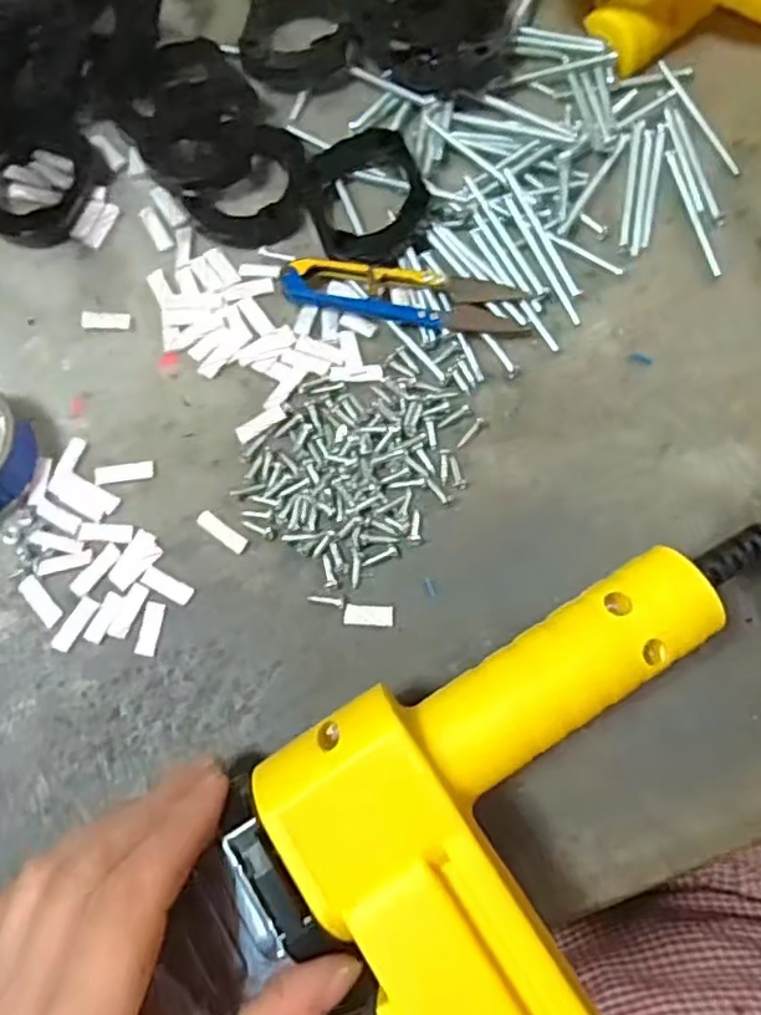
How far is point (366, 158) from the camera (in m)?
0.295
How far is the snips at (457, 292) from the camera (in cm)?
29.4
